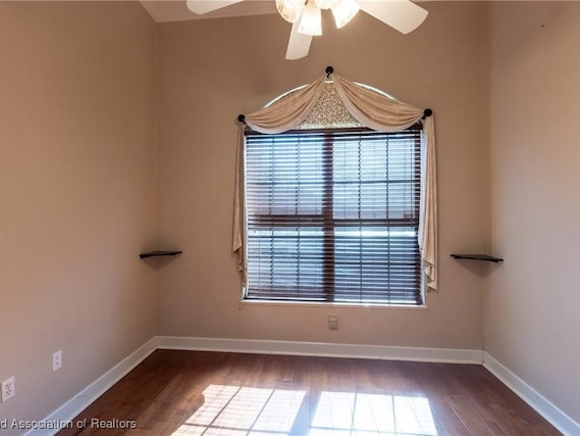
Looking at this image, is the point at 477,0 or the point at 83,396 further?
the point at 477,0

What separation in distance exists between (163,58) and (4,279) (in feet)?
7.79

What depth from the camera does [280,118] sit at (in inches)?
110

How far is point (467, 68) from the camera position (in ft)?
9.00

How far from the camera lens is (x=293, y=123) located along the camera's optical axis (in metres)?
2.79

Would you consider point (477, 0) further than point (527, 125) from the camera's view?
Yes

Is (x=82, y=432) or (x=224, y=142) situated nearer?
(x=82, y=432)

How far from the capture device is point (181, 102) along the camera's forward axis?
2.93m

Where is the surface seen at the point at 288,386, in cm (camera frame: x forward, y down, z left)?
(231, 127, 1)

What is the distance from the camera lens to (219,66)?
2.90 meters

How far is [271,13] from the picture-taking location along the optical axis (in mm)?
2860

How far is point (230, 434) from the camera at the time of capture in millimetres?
1795

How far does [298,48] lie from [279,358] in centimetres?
250

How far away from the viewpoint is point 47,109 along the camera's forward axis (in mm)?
1743

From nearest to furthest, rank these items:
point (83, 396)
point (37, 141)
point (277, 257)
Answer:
point (37, 141) → point (83, 396) → point (277, 257)

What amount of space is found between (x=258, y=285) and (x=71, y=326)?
5.02ft

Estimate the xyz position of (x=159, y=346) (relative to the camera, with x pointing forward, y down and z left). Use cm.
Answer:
(296, 127, 129)

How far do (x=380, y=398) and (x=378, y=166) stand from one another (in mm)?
1884

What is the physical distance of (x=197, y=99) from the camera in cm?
292

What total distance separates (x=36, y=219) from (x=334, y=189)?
2.25 metres

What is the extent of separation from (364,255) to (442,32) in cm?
210

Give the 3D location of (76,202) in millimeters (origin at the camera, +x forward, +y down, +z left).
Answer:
(1962, -102, 1415)

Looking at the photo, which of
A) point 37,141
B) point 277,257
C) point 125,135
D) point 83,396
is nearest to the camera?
point 37,141
